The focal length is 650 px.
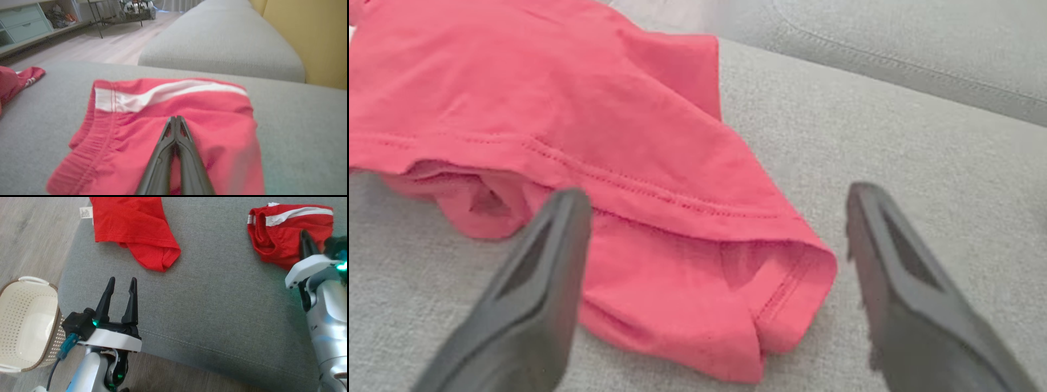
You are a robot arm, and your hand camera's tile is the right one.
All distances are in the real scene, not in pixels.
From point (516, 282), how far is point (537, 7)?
258 mm

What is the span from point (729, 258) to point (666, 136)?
0.187 feet

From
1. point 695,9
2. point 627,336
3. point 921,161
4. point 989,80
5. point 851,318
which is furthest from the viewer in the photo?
point 695,9

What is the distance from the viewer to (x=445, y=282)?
10.00 inches

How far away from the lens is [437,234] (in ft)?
0.89

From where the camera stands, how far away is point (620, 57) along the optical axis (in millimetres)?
275

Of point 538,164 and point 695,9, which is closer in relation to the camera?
point 538,164

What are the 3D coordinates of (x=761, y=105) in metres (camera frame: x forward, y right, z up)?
(0.401, 0.039, 0.055)

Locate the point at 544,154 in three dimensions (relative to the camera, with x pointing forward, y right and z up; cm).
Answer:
(24.5, -5.8, 1.5)

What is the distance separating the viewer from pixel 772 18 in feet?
2.18

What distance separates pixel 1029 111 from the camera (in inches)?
25.44

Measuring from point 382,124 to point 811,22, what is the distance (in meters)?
0.48

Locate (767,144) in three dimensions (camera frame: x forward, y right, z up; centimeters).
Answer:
(36.4, 3.8, 2.8)

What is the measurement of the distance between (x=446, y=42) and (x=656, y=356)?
0.15m

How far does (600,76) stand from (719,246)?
0.281 feet

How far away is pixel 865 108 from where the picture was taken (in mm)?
431

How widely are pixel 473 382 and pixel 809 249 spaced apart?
0.678 feet

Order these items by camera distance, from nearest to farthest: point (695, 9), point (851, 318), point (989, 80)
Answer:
point (851, 318)
point (989, 80)
point (695, 9)

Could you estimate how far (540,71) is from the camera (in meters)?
0.25

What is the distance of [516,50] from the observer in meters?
0.26

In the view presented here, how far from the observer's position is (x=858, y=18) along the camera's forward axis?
25.70 inches

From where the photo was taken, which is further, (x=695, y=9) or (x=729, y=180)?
(x=695, y=9)

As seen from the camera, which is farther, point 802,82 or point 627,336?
point 802,82
